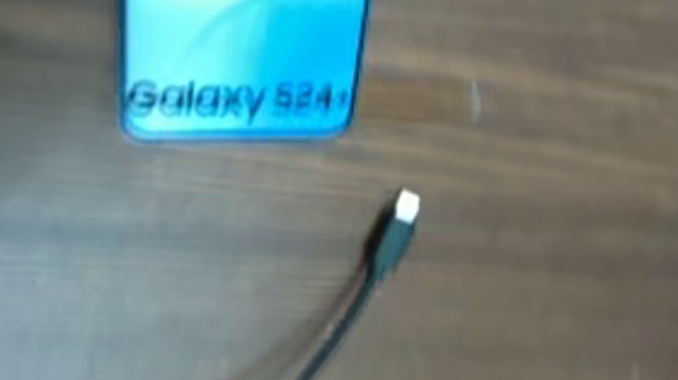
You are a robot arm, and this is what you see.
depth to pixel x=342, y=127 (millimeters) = 258
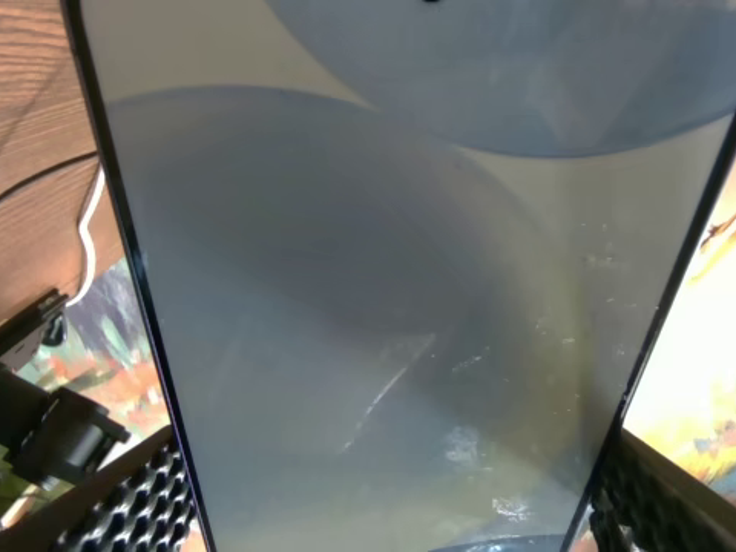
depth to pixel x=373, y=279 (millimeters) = 73
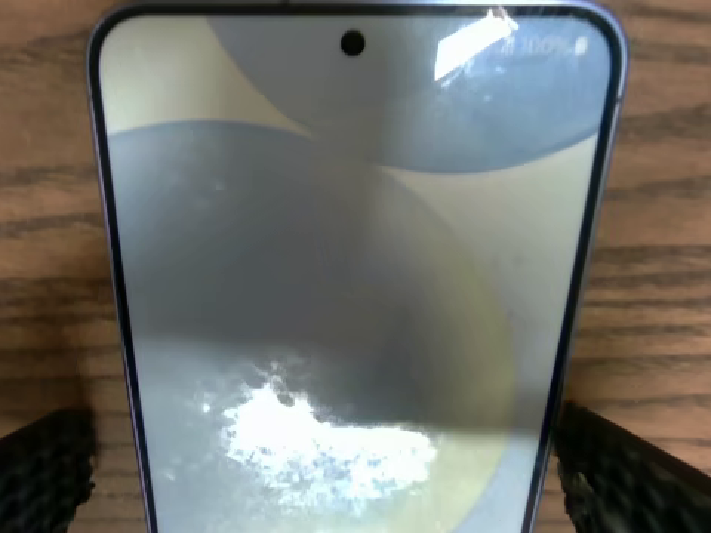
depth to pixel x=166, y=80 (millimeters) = 66
